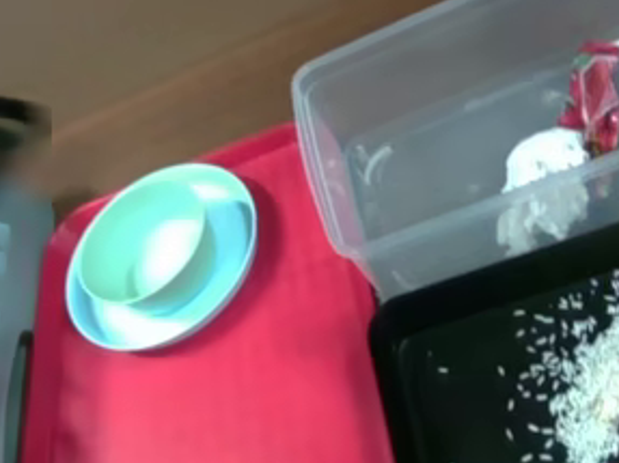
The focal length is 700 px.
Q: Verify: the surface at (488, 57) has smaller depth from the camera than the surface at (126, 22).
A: yes
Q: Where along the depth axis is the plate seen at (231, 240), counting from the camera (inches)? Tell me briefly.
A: Roughly 22.8 inches.
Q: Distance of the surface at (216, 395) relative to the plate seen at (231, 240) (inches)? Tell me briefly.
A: 5.1 inches
